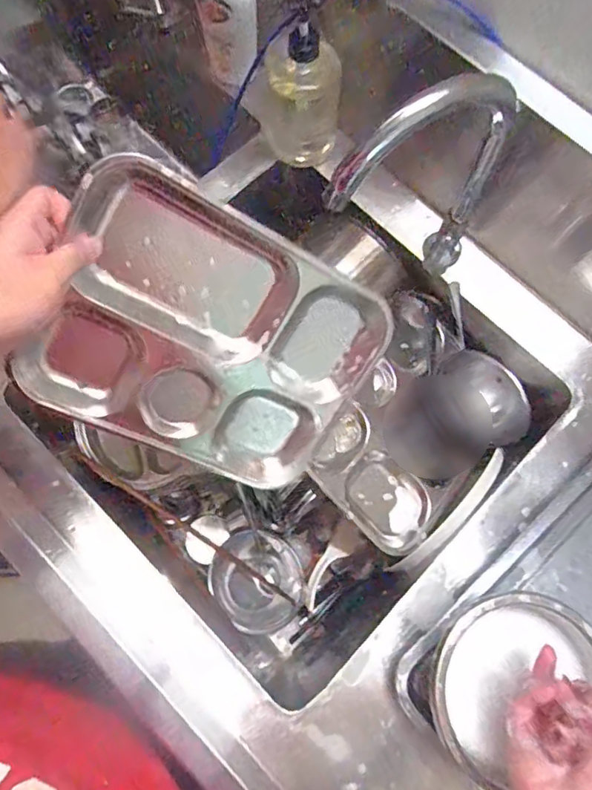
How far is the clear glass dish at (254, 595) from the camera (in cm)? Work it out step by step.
Opposite edges: (258, 530), (258, 635)
Real size ≈ 15.0 cm
Size in pixels = 635 − 530 = 105 px
Focal length ≈ 550 px
Distance = focal length × real size / size in pixels = 550 × 15.0 / 105 = 78.6 cm
